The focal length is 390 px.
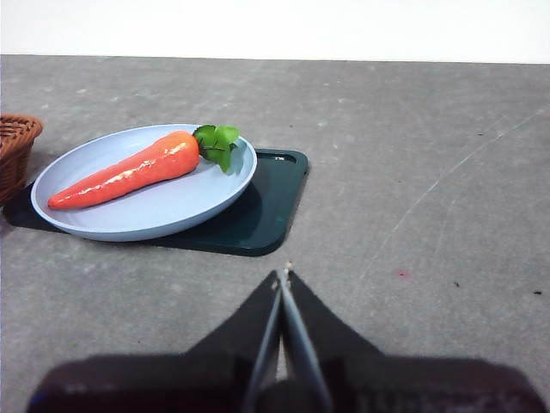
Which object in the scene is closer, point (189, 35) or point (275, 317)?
point (275, 317)

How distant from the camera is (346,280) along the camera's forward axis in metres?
0.282

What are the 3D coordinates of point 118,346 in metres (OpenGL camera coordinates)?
(-0.104, -0.089, -0.247)

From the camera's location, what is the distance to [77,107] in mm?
581

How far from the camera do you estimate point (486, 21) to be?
635mm

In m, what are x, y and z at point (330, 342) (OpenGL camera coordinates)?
(0.010, -0.029, -0.083)

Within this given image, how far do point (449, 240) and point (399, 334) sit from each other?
4.15 inches

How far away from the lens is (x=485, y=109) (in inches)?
20.11

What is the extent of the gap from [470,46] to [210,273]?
61.5 centimetres

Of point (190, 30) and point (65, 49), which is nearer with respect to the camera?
point (190, 30)

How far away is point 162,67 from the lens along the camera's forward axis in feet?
2.390

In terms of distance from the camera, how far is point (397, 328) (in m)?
0.248

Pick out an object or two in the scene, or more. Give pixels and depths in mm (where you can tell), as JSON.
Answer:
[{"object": "dark tray", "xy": [267, 216], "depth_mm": 338}, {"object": "plate", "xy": [155, 219]}]

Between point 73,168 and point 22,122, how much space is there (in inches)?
2.82

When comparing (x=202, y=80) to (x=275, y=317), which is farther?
(x=202, y=80)

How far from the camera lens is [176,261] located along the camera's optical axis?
12.05 inches

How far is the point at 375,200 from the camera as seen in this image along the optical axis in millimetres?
361

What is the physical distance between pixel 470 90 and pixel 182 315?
518 millimetres
